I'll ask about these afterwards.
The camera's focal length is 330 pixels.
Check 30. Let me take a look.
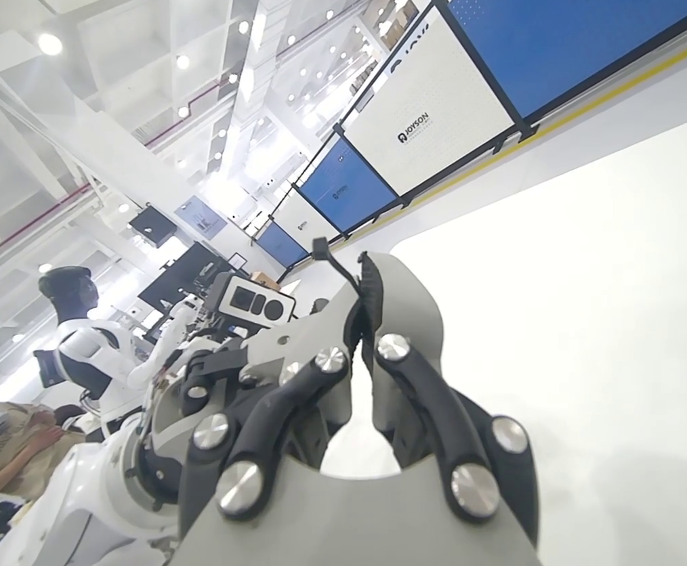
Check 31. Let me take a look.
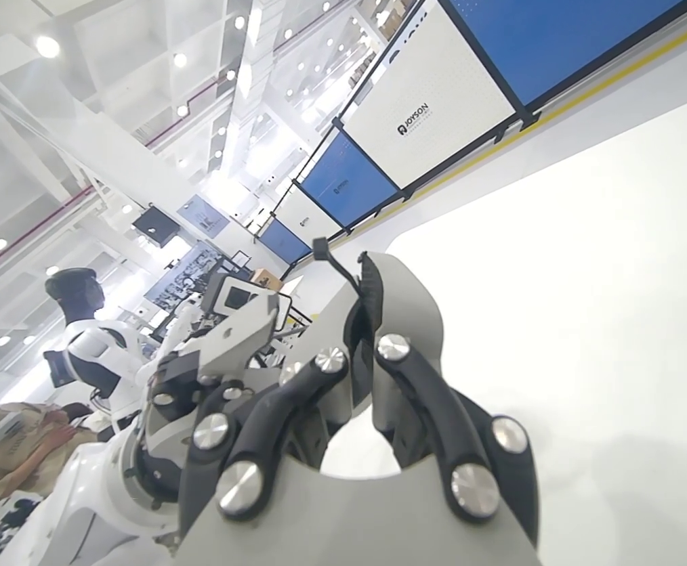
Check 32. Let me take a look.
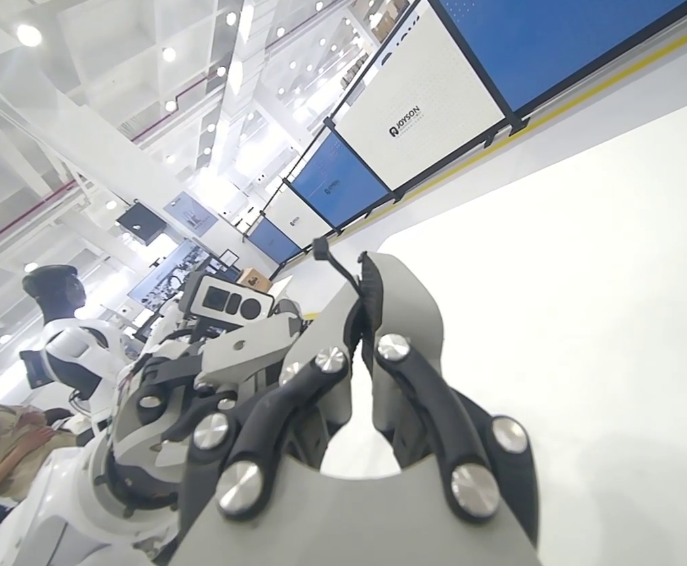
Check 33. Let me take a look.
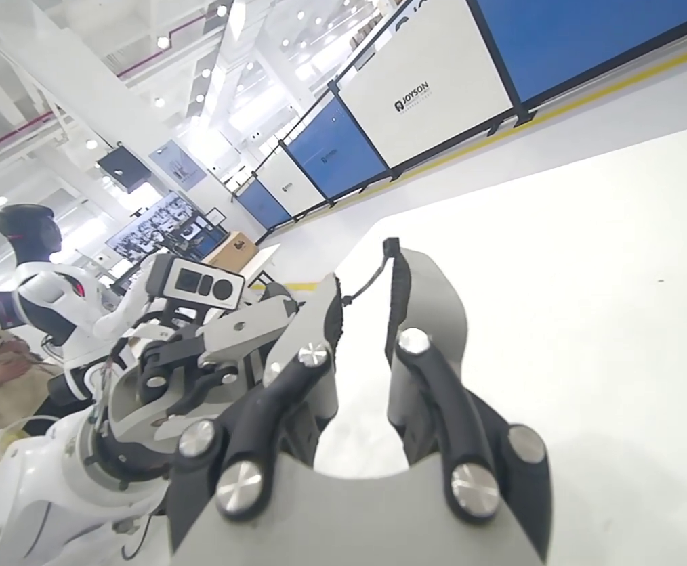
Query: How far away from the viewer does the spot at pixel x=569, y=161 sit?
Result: I'd estimate 4.5 ft.
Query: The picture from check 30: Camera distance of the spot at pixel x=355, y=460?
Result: I'd estimate 1.1 ft.
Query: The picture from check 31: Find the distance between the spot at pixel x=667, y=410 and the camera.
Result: Roughly 0.5 ft.
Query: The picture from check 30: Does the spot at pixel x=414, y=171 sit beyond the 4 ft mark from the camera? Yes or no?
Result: yes
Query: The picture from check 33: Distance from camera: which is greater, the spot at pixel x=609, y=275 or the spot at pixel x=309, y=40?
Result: That's the spot at pixel x=309, y=40.
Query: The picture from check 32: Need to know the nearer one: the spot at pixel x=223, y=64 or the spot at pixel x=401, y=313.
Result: The spot at pixel x=401, y=313 is the nearer one.
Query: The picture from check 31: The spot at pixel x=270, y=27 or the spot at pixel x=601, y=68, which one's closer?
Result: The spot at pixel x=601, y=68, by the look of it.
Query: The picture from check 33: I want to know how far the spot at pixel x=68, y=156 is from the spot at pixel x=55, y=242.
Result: 17.2 ft
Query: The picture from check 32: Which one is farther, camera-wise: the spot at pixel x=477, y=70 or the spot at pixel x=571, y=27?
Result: The spot at pixel x=477, y=70 is the farther one.
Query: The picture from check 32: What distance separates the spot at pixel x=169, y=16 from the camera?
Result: Close to 16.3 ft.
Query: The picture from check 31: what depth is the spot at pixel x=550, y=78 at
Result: Looks like 6.0 ft.
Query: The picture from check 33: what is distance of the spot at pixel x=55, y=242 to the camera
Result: Around 4.8 ft.
